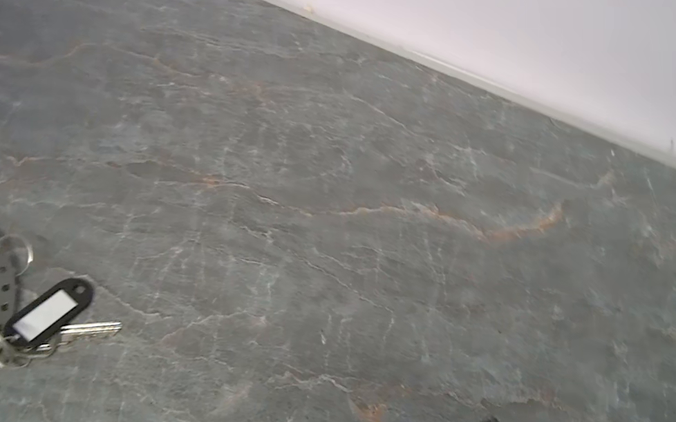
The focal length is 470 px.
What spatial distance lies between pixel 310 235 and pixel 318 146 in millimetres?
79

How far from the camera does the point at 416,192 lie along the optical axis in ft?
1.17

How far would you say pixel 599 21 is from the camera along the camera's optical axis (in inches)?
15.82

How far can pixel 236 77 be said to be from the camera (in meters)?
0.40

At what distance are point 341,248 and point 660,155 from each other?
1.029 feet

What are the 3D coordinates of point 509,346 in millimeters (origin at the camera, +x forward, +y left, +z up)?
(292, -109, -82)

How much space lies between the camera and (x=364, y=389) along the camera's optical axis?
0.847 ft

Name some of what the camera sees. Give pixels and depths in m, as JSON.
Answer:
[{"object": "black tag", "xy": [49, 311], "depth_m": 0.249}]

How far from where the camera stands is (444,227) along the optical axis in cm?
34.0

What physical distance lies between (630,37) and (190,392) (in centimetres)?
41.5

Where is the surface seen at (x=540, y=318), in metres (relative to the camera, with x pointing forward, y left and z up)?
(0.309, -0.135, -0.068)

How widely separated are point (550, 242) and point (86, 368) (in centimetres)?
31.8

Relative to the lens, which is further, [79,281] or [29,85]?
[29,85]

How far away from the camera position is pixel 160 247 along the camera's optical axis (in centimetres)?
29.0

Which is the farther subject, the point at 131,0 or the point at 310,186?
the point at 131,0

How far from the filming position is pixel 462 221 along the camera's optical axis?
346 mm

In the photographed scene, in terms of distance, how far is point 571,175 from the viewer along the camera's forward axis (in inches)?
15.64

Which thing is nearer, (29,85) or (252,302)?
(252,302)
